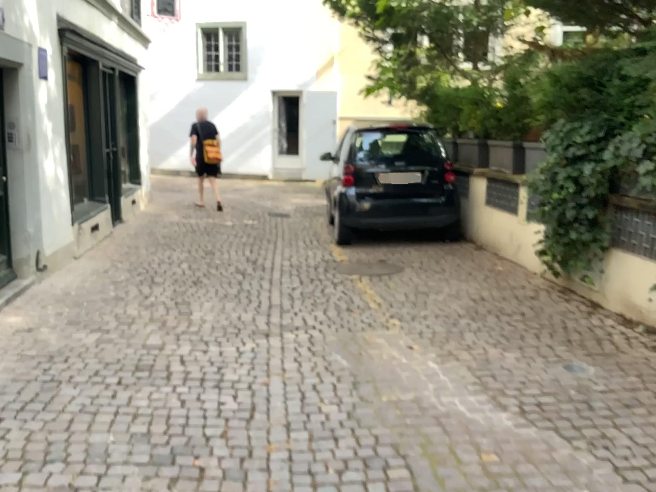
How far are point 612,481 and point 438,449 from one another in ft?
2.34

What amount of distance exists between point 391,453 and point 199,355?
1702 millimetres

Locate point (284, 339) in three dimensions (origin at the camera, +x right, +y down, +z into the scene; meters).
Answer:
(-0.31, 0.65, 4.70)

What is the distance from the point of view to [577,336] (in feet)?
15.6

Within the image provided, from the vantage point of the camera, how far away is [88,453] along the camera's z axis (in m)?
2.93

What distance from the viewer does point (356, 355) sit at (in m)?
4.38

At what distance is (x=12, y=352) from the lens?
13.7ft

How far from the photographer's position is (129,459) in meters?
2.90

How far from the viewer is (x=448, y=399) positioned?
3649mm

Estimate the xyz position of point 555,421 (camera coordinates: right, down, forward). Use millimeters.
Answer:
(1116, 863, 3371)

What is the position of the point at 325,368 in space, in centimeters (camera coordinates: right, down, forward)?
(-2, 75, 416)

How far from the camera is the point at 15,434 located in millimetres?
3052

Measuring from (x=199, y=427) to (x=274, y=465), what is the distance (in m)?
0.52

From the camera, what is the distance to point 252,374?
4.02 meters

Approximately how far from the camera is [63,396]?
11.5 ft
